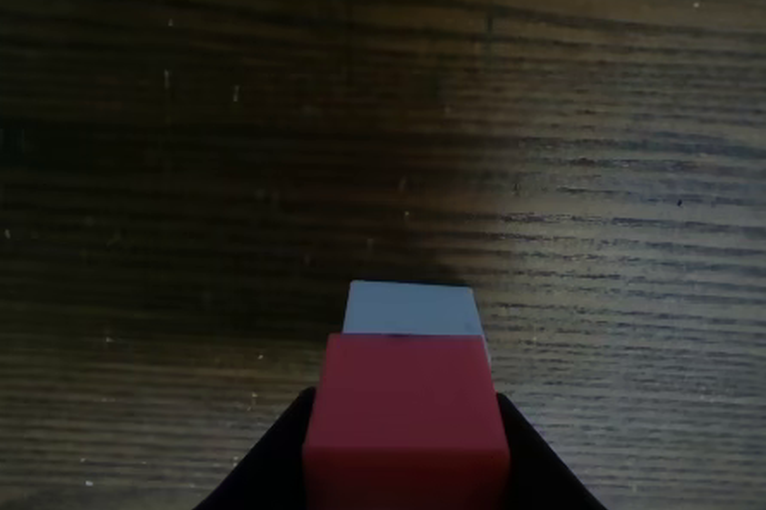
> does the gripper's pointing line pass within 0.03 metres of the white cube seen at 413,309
Yep
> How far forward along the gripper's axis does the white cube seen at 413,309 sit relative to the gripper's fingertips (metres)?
~0.015 metres
